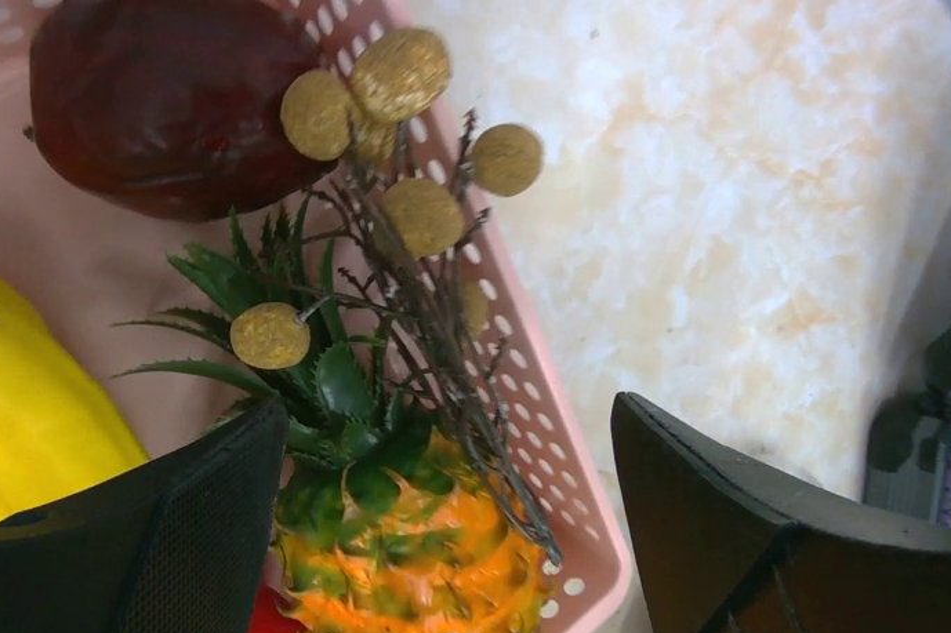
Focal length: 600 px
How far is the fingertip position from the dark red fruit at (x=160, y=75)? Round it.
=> 12 cm
